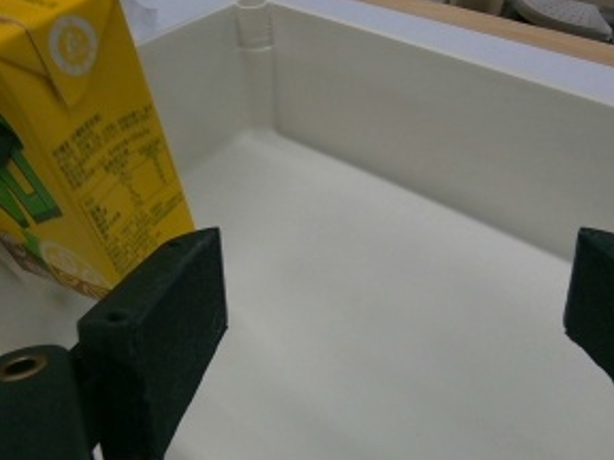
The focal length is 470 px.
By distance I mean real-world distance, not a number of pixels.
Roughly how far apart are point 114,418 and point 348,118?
0.22 metres

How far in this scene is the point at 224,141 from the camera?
11.49 inches

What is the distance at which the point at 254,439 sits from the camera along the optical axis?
0.17 meters

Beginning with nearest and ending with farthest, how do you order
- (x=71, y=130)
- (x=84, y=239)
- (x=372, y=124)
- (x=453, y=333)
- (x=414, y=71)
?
(x=71, y=130), (x=84, y=239), (x=453, y=333), (x=414, y=71), (x=372, y=124)

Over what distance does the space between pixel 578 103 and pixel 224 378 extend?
0.18 meters

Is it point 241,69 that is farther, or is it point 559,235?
point 241,69

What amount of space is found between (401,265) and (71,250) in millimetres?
139

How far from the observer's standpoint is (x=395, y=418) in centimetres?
17.3

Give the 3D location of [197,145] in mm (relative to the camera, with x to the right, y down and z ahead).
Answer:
(-63, -49, 277)

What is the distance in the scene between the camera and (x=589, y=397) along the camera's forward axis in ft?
0.56

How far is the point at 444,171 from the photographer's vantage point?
0.790 feet

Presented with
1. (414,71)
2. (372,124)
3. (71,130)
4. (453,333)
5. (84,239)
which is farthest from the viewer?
(372,124)

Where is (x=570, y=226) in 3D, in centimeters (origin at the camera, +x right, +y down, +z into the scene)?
(12.7, -0.2, 21.1)

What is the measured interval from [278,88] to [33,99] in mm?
182

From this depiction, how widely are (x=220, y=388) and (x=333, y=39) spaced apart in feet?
0.59

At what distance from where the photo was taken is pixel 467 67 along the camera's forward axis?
20.5cm

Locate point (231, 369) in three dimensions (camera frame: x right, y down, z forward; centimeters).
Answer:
(-3.0, 5.6, 19.3)

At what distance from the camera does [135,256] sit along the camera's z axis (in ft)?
0.54

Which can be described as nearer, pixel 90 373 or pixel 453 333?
pixel 90 373

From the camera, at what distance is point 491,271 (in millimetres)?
218

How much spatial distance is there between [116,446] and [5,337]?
0.15 meters

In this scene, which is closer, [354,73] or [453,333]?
[453,333]

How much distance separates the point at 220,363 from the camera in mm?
195
